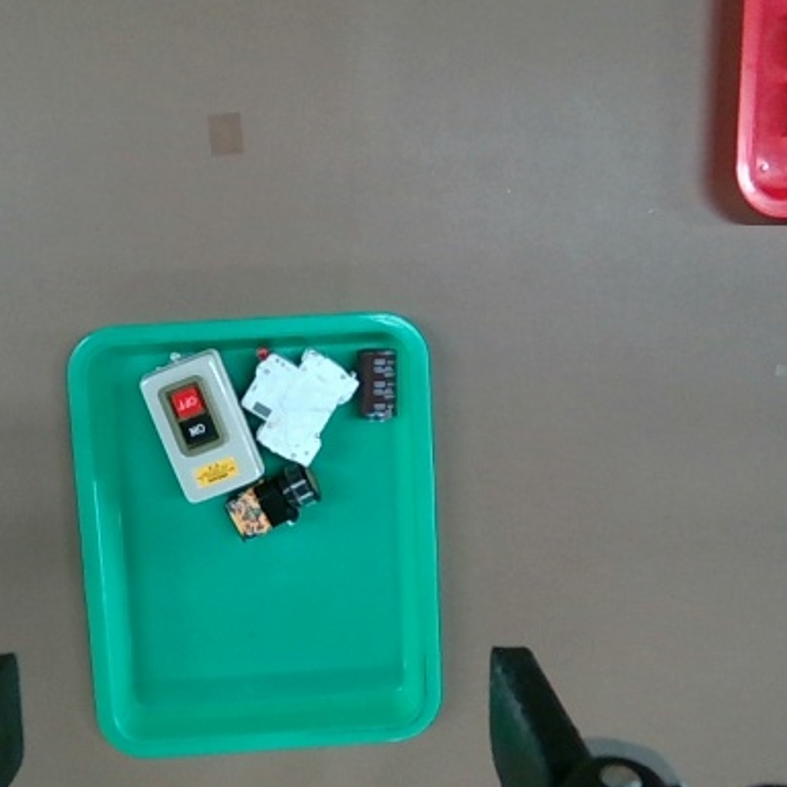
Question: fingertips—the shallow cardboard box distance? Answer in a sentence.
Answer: I can't find the shallow cardboard box in this picture.

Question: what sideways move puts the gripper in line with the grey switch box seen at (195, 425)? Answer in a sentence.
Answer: Laterally, the grey switch box seen at (195, 425) lies away from the gripper tips by 7.0 cm left.

